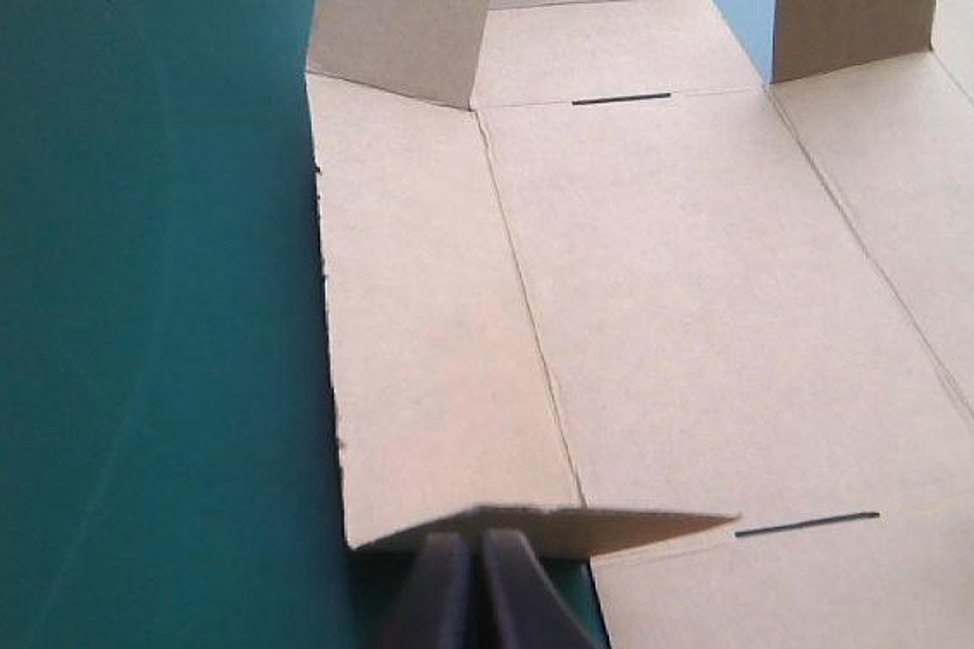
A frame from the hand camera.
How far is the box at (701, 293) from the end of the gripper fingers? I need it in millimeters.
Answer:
318 millimetres
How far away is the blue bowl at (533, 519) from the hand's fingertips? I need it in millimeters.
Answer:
not in this picture
